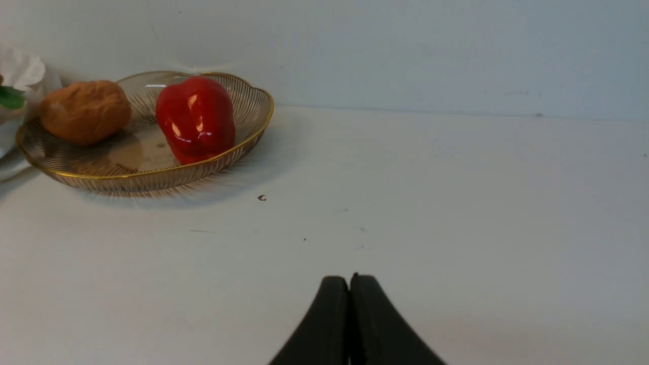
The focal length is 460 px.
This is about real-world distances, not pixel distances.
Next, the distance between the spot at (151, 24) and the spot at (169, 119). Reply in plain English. The distance from the spot at (151, 24) to the spot at (169, 119) is 185 mm.
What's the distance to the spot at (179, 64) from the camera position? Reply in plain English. The distance from the camera to the spot at (179, 64) is 574 mm.
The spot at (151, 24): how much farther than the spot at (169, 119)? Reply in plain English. Relative to the camera, the spot at (151, 24) is deeper than the spot at (169, 119) by 116 mm.
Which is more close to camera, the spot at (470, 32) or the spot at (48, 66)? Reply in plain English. In the depth comparison of the spot at (470, 32) and the spot at (48, 66), the closer one is the spot at (470, 32).
